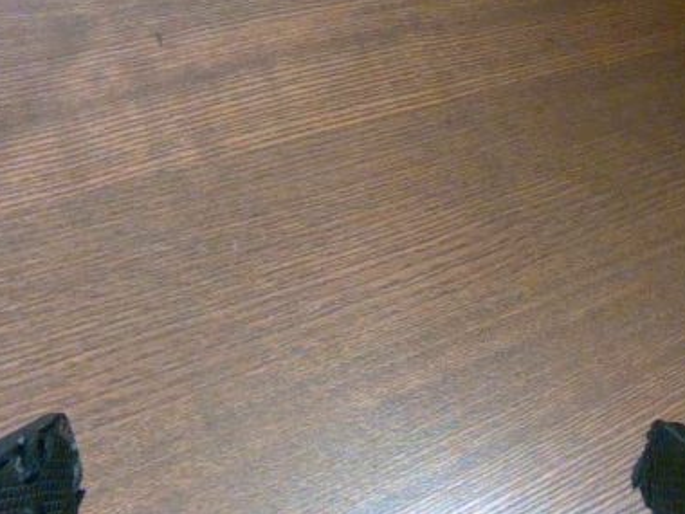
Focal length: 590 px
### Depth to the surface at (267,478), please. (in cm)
26.9 cm

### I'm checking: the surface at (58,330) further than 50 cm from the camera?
No

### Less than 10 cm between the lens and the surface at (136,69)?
No

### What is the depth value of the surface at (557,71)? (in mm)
374 mm

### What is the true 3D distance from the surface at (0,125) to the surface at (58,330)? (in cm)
10.1 cm

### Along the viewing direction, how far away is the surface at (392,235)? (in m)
0.313 m

